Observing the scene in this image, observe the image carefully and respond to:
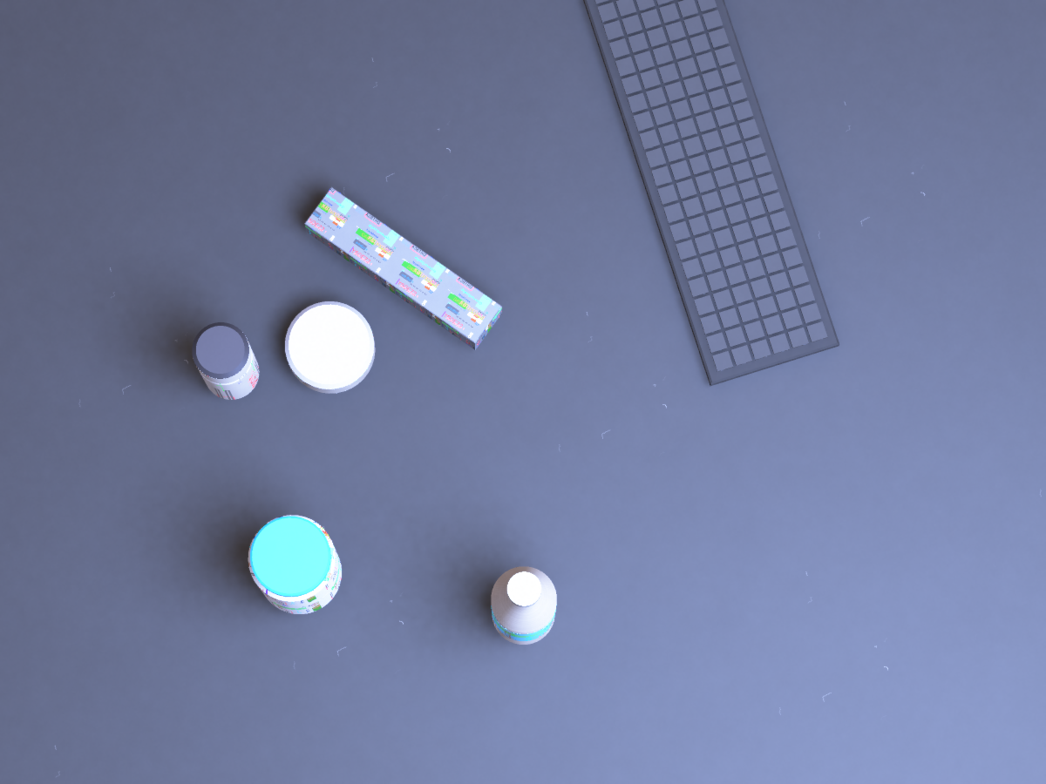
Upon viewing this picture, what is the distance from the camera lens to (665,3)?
334.7cm

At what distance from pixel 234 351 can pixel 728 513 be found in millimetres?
500

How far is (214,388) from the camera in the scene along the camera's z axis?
3240 mm

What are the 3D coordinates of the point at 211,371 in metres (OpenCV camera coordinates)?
(-0.287, -0.019, 3.169)

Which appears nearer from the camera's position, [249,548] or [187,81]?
[249,548]

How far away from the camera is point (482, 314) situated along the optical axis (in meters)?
3.271

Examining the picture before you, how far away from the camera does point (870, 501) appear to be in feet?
10.785

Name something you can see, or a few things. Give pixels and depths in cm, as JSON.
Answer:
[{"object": "keyboard", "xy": [713, 183], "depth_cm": 331.8}, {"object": "bottle", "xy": [523, 604], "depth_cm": 303.9}]

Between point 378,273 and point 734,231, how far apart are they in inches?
13.58

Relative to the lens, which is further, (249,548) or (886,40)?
(886,40)

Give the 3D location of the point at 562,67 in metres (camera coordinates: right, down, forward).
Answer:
(0.039, -0.316, 3.353)

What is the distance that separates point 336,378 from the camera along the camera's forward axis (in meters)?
3.269

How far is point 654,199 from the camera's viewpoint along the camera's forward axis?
3319 millimetres

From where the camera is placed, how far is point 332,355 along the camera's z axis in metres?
3.272

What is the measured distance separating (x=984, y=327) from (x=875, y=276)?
0.116 metres

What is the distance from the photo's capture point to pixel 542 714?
3.254 metres

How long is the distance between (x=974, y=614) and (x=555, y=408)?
1.460 feet
